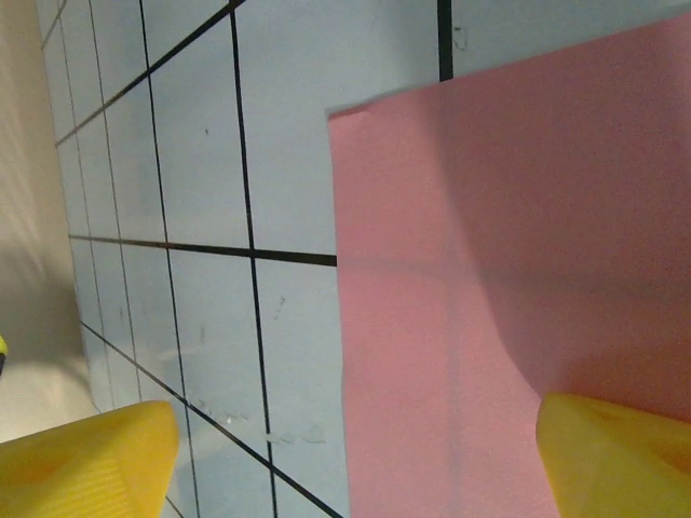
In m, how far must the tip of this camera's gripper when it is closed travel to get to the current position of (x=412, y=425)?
0.04

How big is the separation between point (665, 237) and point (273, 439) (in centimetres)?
16.9

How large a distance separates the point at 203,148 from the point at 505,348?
0.546 ft

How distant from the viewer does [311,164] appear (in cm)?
14.6

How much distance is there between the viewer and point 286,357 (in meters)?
0.17

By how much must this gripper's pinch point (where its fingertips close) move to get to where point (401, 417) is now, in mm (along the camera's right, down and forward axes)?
(15, 13, 38)

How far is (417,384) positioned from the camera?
124mm

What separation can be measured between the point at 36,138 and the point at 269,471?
0.53 m

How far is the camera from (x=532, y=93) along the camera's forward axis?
89 mm

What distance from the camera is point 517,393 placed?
10.1 cm

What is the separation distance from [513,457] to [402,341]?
41mm

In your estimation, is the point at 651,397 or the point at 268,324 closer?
the point at 651,397

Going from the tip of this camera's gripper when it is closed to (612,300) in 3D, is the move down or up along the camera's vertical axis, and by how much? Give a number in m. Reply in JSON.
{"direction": "up", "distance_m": 0.027}

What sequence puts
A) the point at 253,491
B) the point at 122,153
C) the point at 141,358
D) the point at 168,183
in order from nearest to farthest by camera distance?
the point at 253,491 < the point at 168,183 < the point at 122,153 < the point at 141,358

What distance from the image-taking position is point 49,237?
0.53m

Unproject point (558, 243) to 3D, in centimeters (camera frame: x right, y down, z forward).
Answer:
(4.5, -0.4, 8.9)

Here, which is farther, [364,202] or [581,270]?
[364,202]

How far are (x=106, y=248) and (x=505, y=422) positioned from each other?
36.0 cm

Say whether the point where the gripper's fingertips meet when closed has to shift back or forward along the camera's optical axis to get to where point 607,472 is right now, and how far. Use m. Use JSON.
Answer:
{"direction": "back", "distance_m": 0.024}

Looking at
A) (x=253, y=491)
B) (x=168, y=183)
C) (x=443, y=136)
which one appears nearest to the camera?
(x=443, y=136)

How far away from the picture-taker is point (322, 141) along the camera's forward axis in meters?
0.14

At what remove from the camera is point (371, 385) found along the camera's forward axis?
13.9 centimetres

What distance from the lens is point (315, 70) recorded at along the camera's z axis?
13.8 cm

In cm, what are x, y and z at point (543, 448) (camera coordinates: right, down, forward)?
(4.3, 4.0, 9.2)

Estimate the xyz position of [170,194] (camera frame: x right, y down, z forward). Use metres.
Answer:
(-0.100, -0.039, 0.243)

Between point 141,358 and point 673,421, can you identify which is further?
point 141,358
